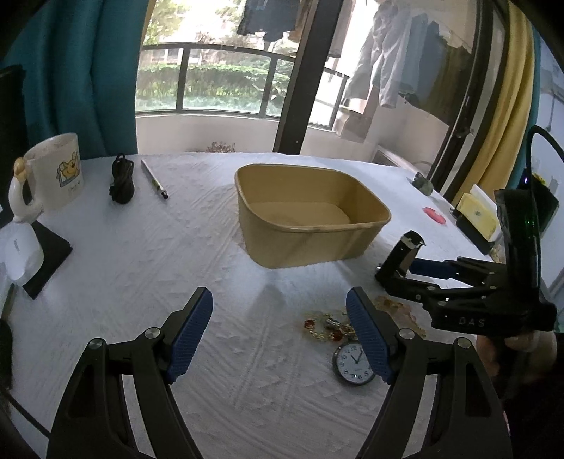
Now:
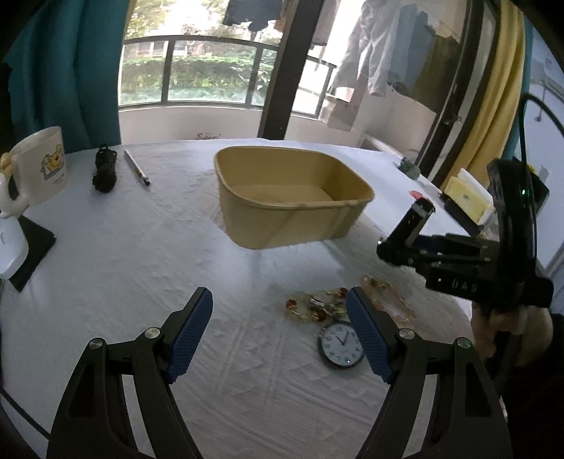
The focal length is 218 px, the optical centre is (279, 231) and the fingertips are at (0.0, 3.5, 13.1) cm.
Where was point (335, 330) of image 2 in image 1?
[350, 349]
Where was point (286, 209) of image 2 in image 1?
[304, 232]
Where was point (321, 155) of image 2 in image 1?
[339, 173]
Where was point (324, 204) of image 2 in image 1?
[341, 227]
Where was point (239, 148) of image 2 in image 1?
[259, 166]
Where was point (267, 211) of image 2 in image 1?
[286, 233]
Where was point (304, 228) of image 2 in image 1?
[321, 249]
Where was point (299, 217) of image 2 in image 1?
[316, 238]
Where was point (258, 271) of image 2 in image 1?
[277, 290]
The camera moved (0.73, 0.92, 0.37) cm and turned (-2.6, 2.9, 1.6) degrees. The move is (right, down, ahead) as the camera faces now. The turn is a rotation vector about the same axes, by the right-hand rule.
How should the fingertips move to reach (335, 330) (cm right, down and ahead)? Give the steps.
Match in image 1: (350, 349)
Lens distortion: too large to triangulate
Depth by eye ≈ 14.7 cm
Right of the camera ≈ 4.2 cm
Down from the camera ≈ 7.4 cm
From the fingertips = (right, down, depth) − fingertips = (4.2, 7.4, 14.7) − (0.0, 3.5, 13.1) = (4.2, 3.9, 1.6) cm
If I closed now, would that point be between the fingertips? no
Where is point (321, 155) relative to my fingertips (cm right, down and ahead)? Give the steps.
Match in image 1: (339, 173)
Lens distortion: small
With the camera's turn undone = (339, 173) rotated by (2.6, -2.9, -1.6) degrees = (326, 162)
Disparity in y = 162 − 155 = 7 px, too small to triangulate
Depth by eye ≈ 27.2 cm
Right of the camera ≈ 5.6 cm
Down from the camera ≈ -10.0 cm
From the fingertips = (right, down, depth) − fingertips = (5.6, -10.0, 27.2) − (0.0, 3.5, 13.1) = (5.6, -13.5, 14.1) cm
If I closed now, would that point be between the fingertips? no
